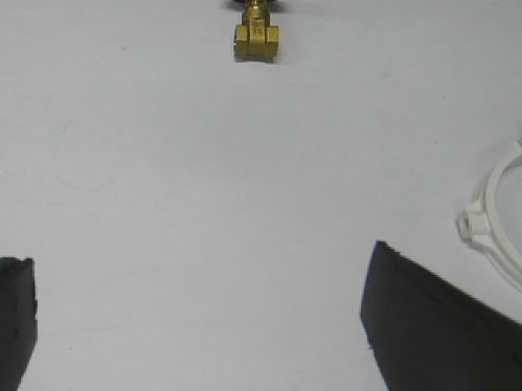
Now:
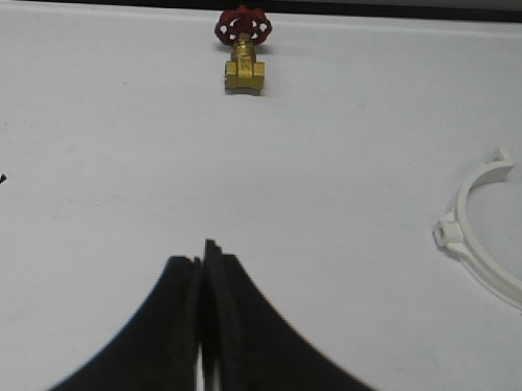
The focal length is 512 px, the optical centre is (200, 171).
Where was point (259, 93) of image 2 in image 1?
[273, 60]
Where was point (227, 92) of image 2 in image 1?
[237, 59]
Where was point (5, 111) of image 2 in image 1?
out of view
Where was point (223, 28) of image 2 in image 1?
out of view
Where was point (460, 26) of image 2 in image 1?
out of view
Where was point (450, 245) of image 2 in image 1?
[475, 237]
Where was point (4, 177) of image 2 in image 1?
out of view
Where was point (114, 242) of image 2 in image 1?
[113, 232]
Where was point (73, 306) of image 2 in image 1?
[70, 304]
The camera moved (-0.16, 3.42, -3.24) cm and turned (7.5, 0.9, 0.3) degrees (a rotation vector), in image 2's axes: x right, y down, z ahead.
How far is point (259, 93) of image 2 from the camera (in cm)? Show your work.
Match in image 1: (273, 60)
Lens distortion: small
Corrected for the turn = (273, 60) rotated by (-7.5, -0.9, -0.3) degrees = (263, 128)
Disparity in y = 128 − 93 = 35 px
Pixels from centre = 128 − 171 = -43 px
Depth = (focal length × move down − pixels from centre × move ahead) / disparity = (512 × 3.42 − (-43) × (-3.24)) / 35 = (1751.04 − 139.32) / 35 = 1611.72 / 35 = 46.0 cm
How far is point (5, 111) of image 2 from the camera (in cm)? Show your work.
Match in image 1: out of view, so can't triangulate
Estimated depth ≈ 43.1 cm
